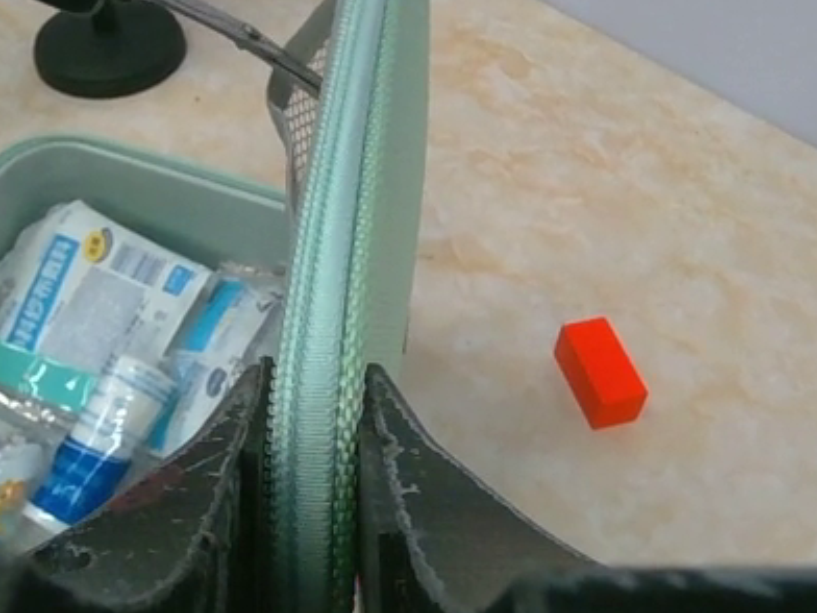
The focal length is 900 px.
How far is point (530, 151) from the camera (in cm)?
59.6
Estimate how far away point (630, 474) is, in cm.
44.1
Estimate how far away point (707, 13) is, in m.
0.61
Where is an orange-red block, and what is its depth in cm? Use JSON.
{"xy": [595, 361], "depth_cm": 45.6}
